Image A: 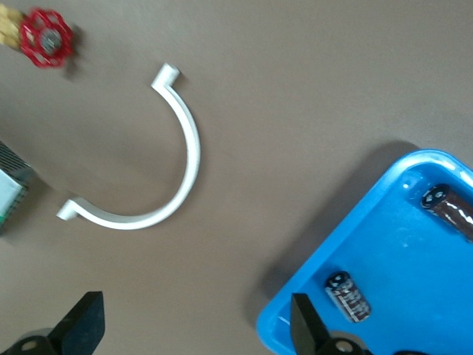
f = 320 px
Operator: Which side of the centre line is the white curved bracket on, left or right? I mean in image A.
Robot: left
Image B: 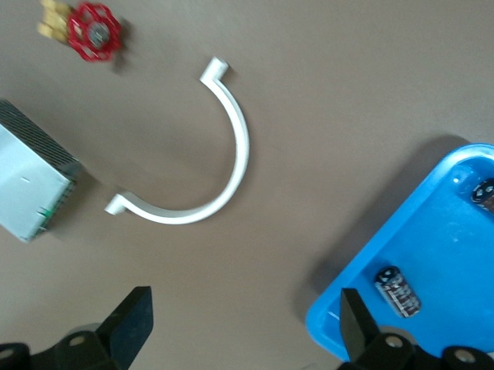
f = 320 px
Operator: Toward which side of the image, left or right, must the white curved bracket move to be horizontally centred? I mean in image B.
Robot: right
